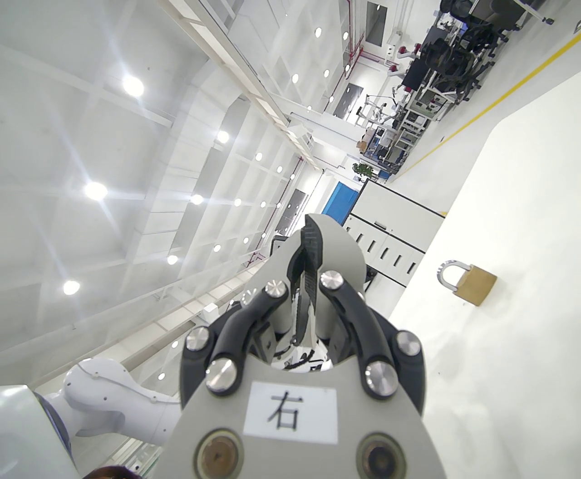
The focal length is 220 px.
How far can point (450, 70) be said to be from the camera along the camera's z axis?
137.42 inches

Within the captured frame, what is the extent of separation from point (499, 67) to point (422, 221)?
2.685 metres

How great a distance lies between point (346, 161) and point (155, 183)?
5.074 metres

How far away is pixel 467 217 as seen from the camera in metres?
0.375

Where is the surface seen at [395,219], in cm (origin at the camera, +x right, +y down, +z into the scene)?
(89.3, -6.7, 188.1)

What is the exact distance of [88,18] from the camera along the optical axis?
6.942 feet

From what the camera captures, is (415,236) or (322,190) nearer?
(415,236)

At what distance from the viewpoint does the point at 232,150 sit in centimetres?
485.3

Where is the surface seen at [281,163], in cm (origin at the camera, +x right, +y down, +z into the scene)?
(-31.8, -198.1, 673.3)

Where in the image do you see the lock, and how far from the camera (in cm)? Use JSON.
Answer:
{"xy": [474, 283], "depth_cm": 25.5}

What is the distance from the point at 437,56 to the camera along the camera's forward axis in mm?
3500

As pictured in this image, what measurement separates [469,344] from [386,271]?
5.843 ft

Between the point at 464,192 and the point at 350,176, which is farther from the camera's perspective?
the point at 350,176

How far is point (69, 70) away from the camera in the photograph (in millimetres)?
2230

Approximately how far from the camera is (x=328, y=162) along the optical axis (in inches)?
265.89

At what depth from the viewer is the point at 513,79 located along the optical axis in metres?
2.070

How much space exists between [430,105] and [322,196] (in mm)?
3426

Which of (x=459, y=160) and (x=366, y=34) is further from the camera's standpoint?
(x=366, y=34)
